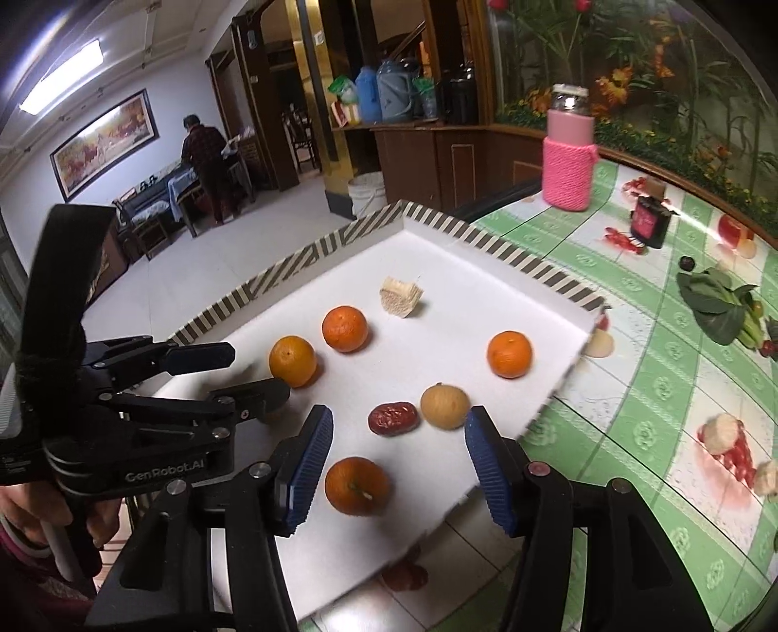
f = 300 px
depth order the tray vs the small tan round fruit @ column 444, row 402 - farther - the tray
the wrinkled dark-red date @ column 387, row 420 est. width - 1.8 centimetres
3D distance between the wrinkled dark-red date @ column 387, row 420 and the tray @ column 482, row 286 - 14.5 centimetres
the wrinkled dark-red date @ column 387, row 420 length - 2.9 centimetres
